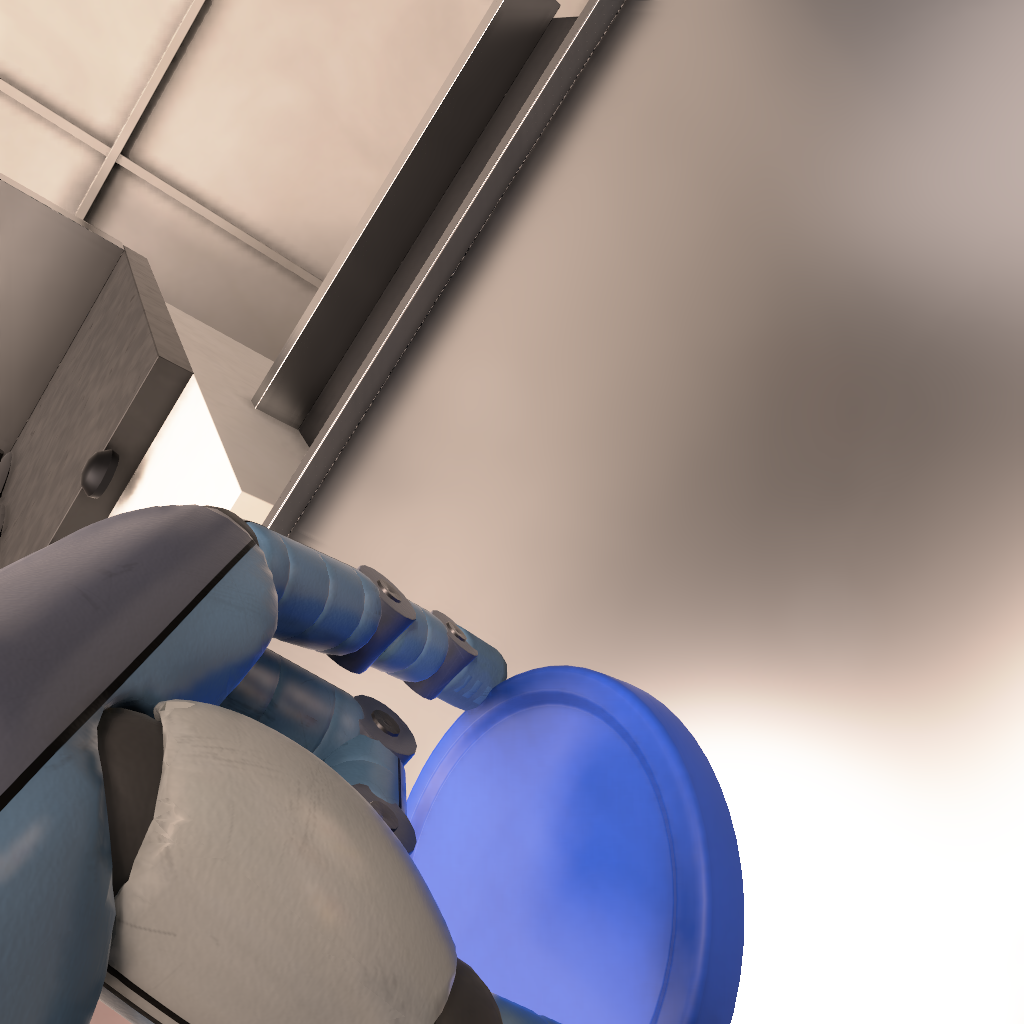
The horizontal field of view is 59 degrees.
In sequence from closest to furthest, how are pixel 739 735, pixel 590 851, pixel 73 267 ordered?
pixel 590 851 → pixel 739 735 → pixel 73 267

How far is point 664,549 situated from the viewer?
0.382 metres

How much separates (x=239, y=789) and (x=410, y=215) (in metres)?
1.432

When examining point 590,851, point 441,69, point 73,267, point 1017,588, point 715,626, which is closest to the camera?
point 590,851

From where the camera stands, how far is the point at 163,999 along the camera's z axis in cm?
7.2

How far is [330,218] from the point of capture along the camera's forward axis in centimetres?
262.2

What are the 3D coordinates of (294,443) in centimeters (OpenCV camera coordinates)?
(-33.2, -10.5, 138.9)

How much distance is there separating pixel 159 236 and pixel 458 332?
2.161 metres

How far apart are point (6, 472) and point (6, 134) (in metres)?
0.874

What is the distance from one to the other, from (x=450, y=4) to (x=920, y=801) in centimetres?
271.2

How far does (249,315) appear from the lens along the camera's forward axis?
104.06 inches

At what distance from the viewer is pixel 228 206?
98.37 inches

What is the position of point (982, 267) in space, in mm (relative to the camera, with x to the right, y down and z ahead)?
(166, -86, 321)

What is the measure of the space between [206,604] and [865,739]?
0.243 meters

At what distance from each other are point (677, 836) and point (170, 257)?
265.6 cm

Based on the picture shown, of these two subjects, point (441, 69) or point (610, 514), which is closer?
point (610, 514)

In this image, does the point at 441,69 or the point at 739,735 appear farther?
the point at 441,69

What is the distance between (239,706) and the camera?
13.0cm

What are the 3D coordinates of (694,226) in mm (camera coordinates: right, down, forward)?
(92, -143, 457)

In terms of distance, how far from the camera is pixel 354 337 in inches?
57.52

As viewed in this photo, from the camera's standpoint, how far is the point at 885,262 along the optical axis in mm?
355

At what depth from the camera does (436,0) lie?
249.5 centimetres

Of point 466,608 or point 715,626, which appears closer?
point 715,626
